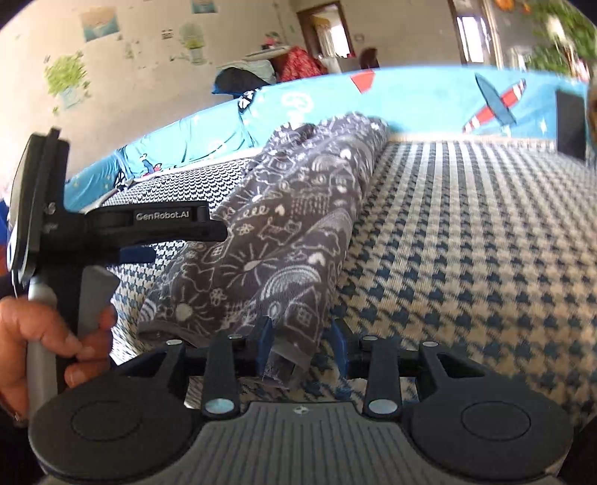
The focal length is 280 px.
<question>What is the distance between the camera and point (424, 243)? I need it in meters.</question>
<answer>0.252 m</answer>
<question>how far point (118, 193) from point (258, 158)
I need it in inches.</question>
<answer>32.5 in</answer>
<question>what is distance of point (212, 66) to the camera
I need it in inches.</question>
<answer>81.9 in</answer>
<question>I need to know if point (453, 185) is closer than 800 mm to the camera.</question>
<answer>Yes</answer>
